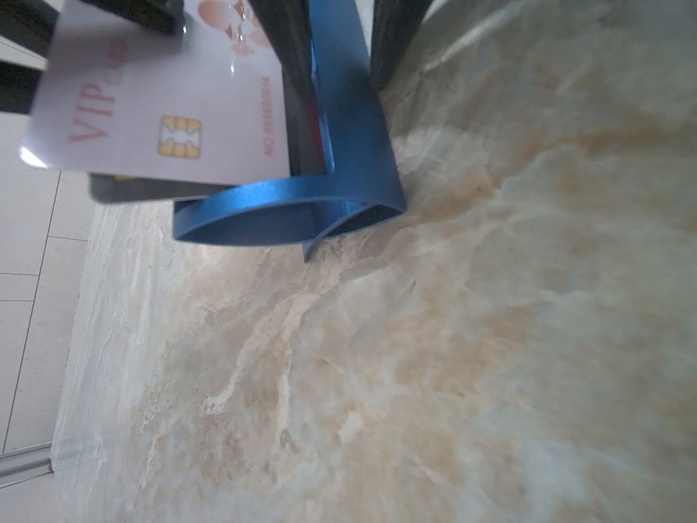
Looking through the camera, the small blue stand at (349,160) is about 7.3 cm away.
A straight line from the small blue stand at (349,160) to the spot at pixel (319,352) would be 5.7 cm long.
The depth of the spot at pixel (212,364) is 14.3 cm.
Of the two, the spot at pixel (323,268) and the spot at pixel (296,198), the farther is the spot at pixel (323,268).
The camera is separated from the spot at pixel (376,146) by 8.0 cm.
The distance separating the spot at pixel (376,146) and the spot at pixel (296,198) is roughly 2.9 cm.
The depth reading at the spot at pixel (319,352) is 9.6 cm.
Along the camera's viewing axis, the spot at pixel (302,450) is 9.7 cm out.
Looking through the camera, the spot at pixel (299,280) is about 10.7 cm away.
